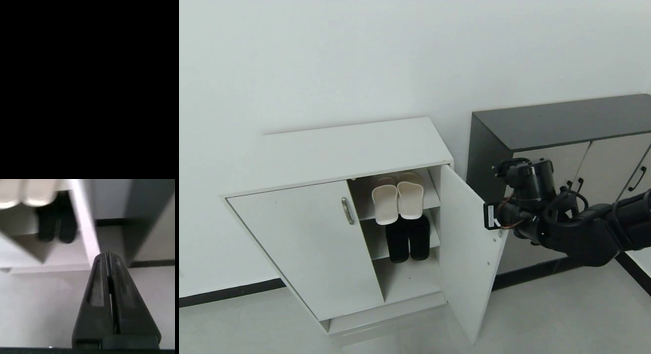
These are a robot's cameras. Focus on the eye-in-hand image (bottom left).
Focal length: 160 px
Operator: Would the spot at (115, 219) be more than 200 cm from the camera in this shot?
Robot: No.
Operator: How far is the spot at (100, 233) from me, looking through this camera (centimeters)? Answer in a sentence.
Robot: The z-distance from the camera to the spot at (100, 233) is 105.3 cm.
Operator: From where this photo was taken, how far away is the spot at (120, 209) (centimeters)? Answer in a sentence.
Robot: In camera coordinates, the spot at (120, 209) has a depth of 90.2 cm.
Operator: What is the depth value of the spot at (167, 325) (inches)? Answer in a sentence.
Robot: Relative to the camera, the spot at (167, 325) sits at a depth of 32.2 in.
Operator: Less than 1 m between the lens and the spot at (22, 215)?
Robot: Yes.
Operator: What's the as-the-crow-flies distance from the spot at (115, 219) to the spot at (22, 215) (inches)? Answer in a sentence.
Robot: The estimated distance from the spot at (22, 215) to the spot at (115, 219) is 22.1 in.
